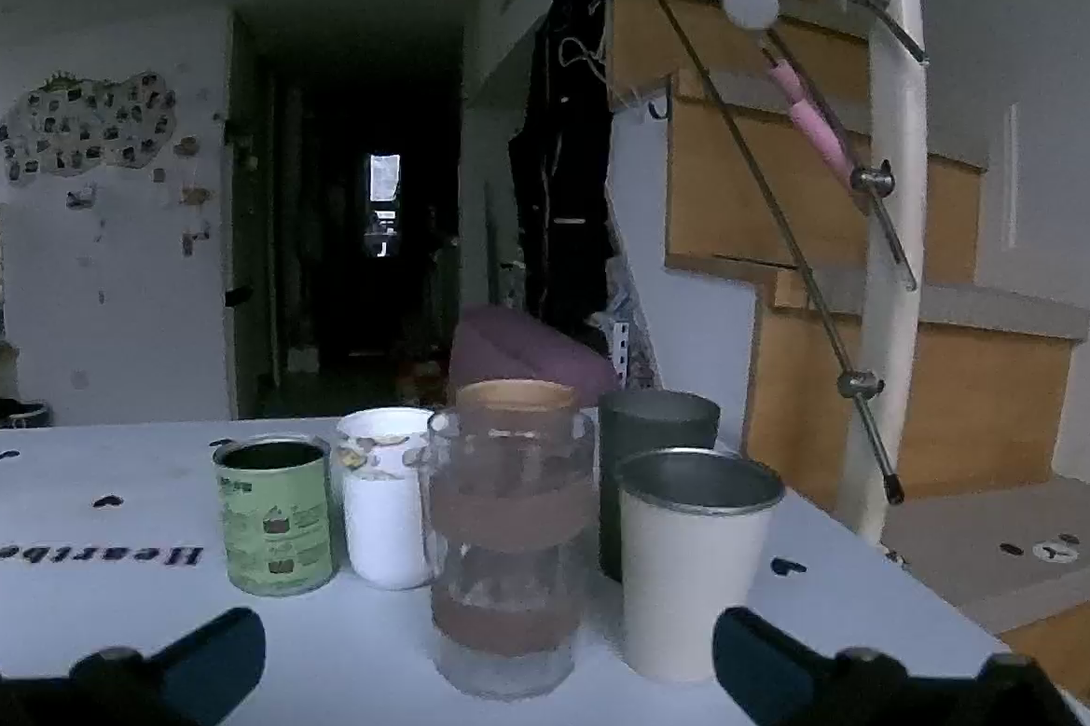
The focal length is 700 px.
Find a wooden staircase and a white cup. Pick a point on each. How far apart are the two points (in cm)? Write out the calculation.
Wooden staircase: at (989, 412), depth ≈ 70.3 cm
White cup: at (389, 497), depth ≈ 37.6 cm
Difference in the image plane ≈ 67.0 cm
Depth difference = 70.3 - 37.6 = 32.7 cm
Straight-line distance = √(difference in the image plane² + depth difference²) = √(67.0² + 32.7²) = 74.6 cm
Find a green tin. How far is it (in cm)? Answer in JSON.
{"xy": [277, 515], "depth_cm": 37.5}
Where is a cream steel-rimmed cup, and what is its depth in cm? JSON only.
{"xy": [692, 560], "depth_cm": 29.0}
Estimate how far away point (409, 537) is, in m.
0.389
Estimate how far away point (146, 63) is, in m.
2.307
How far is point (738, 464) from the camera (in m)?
0.328
